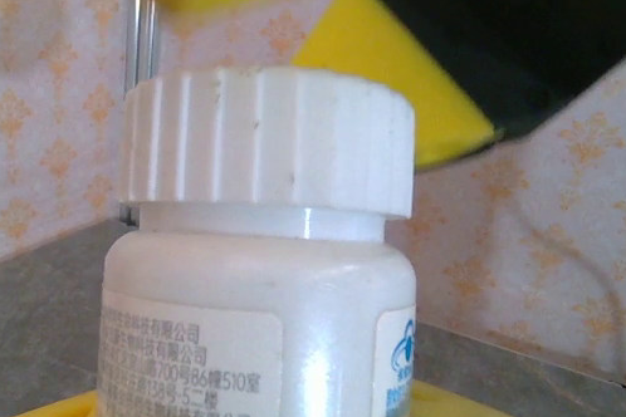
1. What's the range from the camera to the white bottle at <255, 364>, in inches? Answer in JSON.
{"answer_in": 2.1}
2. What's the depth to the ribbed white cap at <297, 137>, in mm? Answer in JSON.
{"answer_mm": 55}
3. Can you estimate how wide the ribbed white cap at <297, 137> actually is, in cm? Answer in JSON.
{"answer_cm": 1.5}
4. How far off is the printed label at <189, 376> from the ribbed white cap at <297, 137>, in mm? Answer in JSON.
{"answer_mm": 29}
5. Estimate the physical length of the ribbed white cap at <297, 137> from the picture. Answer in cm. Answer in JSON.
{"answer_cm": 3.9}
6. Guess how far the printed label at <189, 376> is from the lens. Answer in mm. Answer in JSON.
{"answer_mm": 55}
